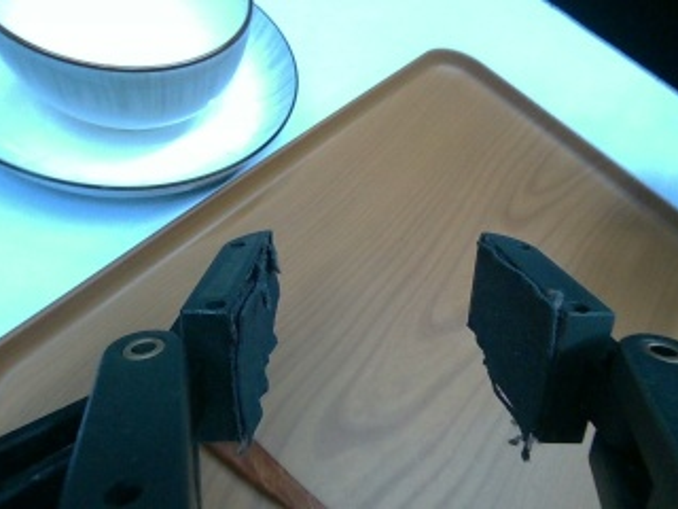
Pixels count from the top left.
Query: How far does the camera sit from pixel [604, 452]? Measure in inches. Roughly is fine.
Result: 3 in
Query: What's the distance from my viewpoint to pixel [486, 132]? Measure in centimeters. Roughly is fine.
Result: 32 cm
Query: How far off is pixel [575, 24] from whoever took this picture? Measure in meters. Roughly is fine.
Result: 0.45 m
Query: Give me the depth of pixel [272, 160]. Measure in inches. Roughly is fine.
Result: 10 in
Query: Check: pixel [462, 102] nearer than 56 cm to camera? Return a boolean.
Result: True
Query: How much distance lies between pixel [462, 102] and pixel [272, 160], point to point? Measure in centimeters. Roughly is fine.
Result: 17 cm
